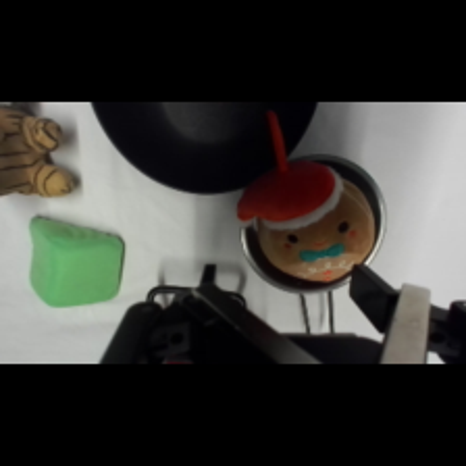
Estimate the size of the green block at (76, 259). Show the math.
Actual size ≈ 8.3 cm
Opposite edges: (76, 225), (76, 304)
Apparent size = 304 − 225 = 79 px
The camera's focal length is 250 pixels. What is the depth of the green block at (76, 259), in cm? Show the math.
Distance = focal length × actual size / apparent size = 250 × 8.3 / 79 = 26.3 cm
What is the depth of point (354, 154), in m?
0.253
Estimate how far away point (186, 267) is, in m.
0.287
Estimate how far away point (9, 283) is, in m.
0.295
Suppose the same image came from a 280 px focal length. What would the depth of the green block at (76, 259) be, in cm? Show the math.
Distance = focal length × actual size / apparent size = 280 × 8.3 / 79 = 29.4 cm
